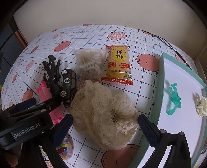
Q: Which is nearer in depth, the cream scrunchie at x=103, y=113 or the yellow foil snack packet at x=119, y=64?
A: The cream scrunchie
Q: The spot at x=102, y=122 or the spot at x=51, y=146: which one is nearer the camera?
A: The spot at x=51, y=146
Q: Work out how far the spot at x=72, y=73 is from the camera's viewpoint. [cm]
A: About 13.6 cm
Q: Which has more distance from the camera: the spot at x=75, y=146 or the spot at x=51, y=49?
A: The spot at x=51, y=49
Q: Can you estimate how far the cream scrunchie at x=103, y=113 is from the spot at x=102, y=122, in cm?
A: About 1.0 cm
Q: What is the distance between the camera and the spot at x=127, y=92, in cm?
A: About 14.0 cm
